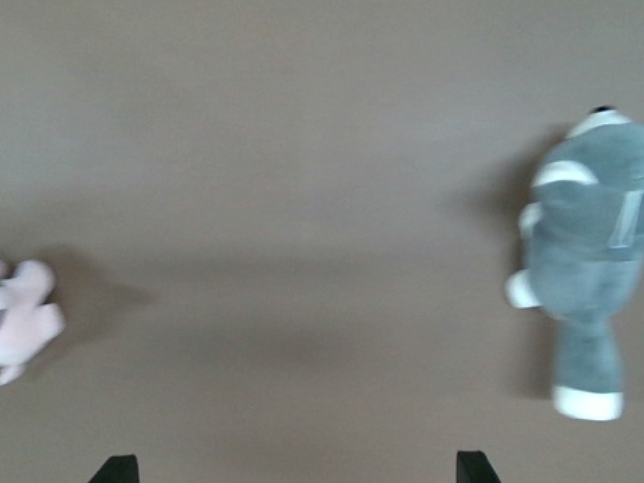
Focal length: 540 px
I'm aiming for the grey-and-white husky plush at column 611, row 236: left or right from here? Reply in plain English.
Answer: Relative to the gripper, the grey-and-white husky plush at column 611, row 236 is on the right.
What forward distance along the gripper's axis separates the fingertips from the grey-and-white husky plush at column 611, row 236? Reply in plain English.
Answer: Along the gripper's pointing direction, the grey-and-white husky plush at column 611, row 236 lies ahead of the fingertips by 267 mm.
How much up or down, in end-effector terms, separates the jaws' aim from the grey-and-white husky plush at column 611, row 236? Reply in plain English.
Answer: To bring the jaws onto the grey-and-white husky plush at column 611, row 236 vertically in the wrist view, the gripper should travel 52 mm up.
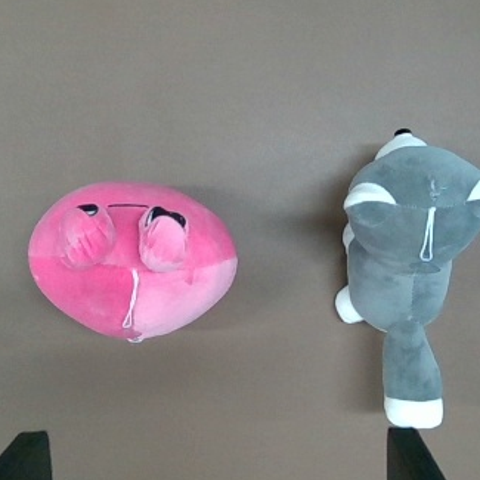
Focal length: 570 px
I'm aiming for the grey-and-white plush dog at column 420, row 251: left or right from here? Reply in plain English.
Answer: Relative to the gripper, the grey-and-white plush dog at column 420, row 251 is on the right.
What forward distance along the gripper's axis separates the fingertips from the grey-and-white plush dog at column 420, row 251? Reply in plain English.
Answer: Along the gripper's pointing direction, the grey-and-white plush dog at column 420, row 251 lies ahead of the fingertips by 319 mm.
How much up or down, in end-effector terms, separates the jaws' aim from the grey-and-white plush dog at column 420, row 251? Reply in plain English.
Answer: To bring the jaws onto the grey-and-white plush dog at column 420, row 251 vertically in the wrist view, the gripper should travel 6 mm up.
